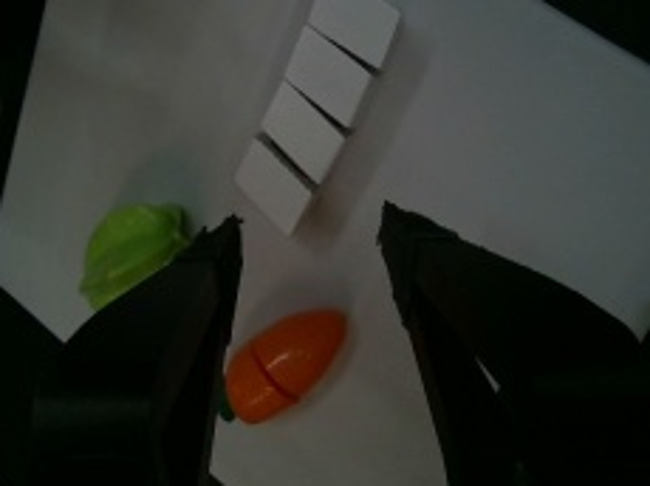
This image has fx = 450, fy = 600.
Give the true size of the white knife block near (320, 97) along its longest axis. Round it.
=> 3 cm
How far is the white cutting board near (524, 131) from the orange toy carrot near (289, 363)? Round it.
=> 15 cm
